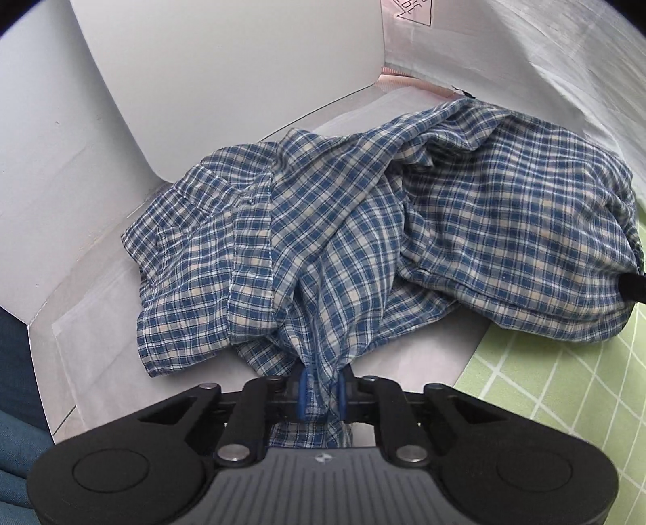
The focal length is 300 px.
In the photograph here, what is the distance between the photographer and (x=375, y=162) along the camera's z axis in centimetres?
13.1

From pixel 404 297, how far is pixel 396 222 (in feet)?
0.13

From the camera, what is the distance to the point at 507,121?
0.410 feet

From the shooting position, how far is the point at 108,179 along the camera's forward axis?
0.21 meters

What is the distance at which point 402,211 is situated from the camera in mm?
143

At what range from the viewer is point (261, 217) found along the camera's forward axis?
5.46 inches

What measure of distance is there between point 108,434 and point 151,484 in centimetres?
2.3

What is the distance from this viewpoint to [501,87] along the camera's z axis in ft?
0.78

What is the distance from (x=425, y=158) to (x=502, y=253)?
0.06 m

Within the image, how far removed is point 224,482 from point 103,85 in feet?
0.98

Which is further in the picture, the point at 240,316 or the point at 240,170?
the point at 240,170

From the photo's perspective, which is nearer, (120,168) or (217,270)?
(217,270)

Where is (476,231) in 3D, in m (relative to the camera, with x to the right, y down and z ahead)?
(0.078, -0.032, 0.136)

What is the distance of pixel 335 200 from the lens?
5.37 inches

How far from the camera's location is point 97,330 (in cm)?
17.2

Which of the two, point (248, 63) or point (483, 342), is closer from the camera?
point (483, 342)

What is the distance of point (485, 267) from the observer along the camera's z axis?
0.434 feet

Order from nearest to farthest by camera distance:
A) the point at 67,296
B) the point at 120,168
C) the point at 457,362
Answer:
the point at 457,362 → the point at 67,296 → the point at 120,168

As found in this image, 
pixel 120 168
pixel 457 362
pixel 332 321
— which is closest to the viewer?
pixel 332 321

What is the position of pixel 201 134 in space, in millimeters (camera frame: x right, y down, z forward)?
(-108, -143, 227)

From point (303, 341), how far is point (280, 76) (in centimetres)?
27.1

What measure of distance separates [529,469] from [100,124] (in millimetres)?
334

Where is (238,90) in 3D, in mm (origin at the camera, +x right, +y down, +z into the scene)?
(-81, -197, 234)
